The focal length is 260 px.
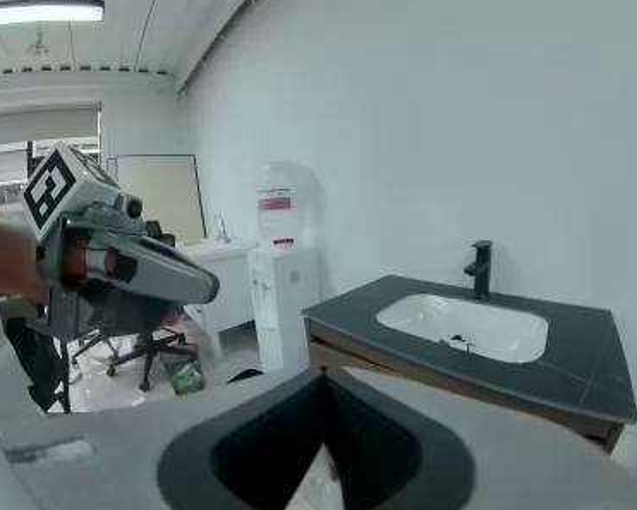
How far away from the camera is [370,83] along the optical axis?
3.189 ft

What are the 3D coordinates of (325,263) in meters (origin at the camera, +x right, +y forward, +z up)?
(0.037, 1.401, -0.047)

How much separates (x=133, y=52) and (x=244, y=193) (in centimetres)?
233.2

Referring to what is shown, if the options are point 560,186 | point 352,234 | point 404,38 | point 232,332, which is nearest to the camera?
point 560,186

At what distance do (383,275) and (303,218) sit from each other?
0.55m

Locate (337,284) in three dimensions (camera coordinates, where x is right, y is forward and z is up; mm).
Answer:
(99, 1366, -155)

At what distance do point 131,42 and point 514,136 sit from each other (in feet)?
11.29

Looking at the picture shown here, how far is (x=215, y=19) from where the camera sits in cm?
166.8

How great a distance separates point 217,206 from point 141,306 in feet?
8.55

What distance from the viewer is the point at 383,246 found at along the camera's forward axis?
3.610 feet

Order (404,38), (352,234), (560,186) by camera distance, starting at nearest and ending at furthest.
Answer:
(560,186)
(404,38)
(352,234)

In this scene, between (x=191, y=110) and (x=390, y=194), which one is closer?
(x=390, y=194)

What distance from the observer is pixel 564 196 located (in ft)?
1.84

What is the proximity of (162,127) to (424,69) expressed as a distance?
10.725 feet

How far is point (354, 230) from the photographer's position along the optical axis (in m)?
1.21

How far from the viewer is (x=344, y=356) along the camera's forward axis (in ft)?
2.27

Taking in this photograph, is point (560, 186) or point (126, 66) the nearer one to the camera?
point (560, 186)

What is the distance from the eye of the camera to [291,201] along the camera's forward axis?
133.2 cm

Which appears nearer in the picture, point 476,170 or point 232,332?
point 476,170

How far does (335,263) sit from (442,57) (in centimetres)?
103.1

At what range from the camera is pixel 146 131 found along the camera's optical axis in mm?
2700

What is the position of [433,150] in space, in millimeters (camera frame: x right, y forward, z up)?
(415, 844, 375)

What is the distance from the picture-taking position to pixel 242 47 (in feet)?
5.65
